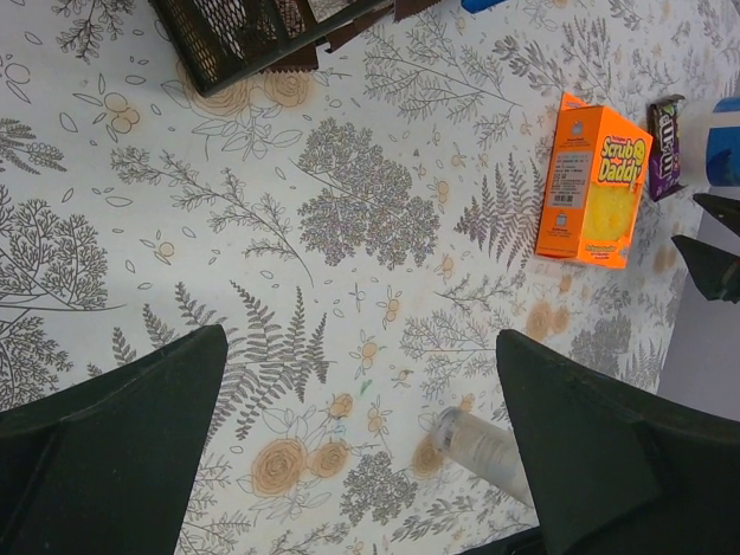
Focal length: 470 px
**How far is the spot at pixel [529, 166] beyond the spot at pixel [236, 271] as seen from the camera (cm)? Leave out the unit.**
14.9

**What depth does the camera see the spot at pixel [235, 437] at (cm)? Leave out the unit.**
27.8

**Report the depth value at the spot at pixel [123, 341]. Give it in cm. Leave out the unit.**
23.1

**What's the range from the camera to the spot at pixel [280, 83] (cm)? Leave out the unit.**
26.0

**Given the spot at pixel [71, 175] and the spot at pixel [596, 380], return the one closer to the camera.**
spot at pixel [596, 380]

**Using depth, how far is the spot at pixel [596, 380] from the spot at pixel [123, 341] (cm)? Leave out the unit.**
21.8

